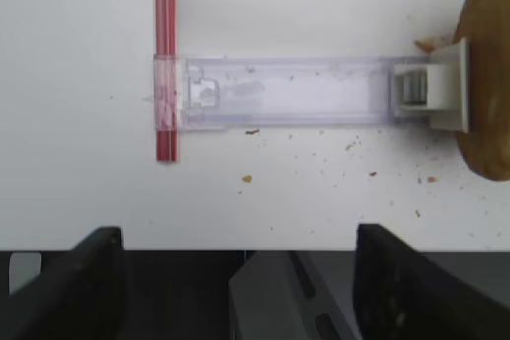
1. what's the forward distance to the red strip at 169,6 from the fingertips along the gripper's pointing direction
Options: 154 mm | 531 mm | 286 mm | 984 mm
154 mm
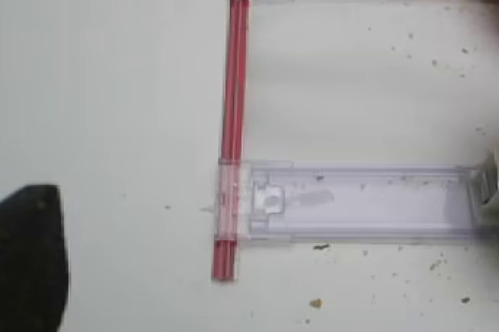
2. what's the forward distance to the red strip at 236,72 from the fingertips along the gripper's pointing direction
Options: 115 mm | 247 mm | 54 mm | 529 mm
247 mm
